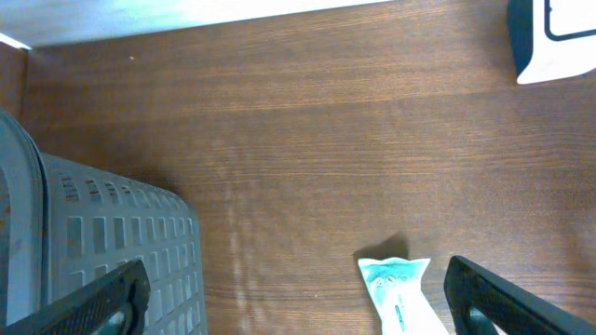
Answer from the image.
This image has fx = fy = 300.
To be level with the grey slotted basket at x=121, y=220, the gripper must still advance 0.146 m.
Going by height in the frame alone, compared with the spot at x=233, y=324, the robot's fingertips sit higher.
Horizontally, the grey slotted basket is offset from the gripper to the left.
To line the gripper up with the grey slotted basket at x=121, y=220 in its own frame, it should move 0.156 m left and 0.085 m down.
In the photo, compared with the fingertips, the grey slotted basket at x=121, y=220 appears higher.
